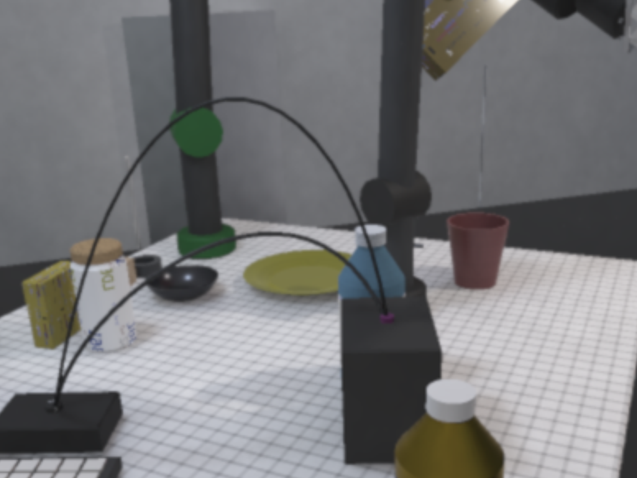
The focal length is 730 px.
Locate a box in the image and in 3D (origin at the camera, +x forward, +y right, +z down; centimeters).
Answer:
(463,10), at (115.2, 22.6, -35.3)

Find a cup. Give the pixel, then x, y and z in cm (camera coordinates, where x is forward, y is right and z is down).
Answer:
(476, 248), at (95.1, 20.7, 1.4)

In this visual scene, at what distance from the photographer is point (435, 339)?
0.593 m

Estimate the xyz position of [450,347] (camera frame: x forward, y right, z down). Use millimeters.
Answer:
(818, 150, 123)

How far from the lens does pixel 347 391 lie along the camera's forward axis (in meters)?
0.589

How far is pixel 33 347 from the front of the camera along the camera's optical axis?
861 mm

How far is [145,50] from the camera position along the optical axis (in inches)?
108.35

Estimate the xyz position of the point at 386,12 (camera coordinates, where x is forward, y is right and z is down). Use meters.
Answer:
(0.800, 0.074, -0.243)

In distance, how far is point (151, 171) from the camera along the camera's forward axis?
290.9 centimetres

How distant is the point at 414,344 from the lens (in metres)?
0.585

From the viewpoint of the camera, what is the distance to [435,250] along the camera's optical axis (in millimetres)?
1139

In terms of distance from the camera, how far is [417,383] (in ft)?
1.919
